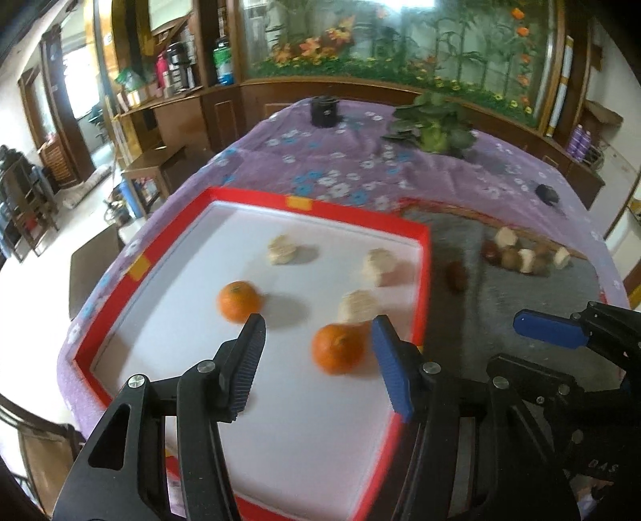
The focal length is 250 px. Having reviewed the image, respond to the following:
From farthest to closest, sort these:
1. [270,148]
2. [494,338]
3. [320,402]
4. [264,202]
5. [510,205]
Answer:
[270,148]
[510,205]
[264,202]
[494,338]
[320,402]

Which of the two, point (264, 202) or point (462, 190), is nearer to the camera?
point (264, 202)

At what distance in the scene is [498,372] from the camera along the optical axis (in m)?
0.09

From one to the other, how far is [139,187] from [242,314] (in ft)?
5.13

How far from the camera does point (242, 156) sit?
0.37 meters

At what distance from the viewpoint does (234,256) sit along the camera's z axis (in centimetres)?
23.3

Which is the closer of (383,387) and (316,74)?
(383,387)

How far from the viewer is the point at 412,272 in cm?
21.5

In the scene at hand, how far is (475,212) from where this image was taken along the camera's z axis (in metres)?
0.27

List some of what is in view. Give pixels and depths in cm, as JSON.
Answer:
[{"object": "green potted plant", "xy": [435, 124], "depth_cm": 35.2}, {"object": "black cup", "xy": [325, 110], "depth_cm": 43.8}, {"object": "purple flowered cloth", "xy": [341, 160], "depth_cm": 36.5}, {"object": "red-rimmed white tray", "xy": [423, 281], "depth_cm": 18.4}]

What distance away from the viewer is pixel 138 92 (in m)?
1.06

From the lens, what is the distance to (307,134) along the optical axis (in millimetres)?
438

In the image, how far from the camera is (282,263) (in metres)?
0.22

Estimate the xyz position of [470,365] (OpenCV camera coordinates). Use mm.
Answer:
(122, 83, 157)

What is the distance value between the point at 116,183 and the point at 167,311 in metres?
2.21

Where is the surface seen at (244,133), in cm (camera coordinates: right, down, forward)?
(-45.6, -80.0, 134.1)

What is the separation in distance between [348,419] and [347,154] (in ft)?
1.21

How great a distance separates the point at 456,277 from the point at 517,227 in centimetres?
17.3
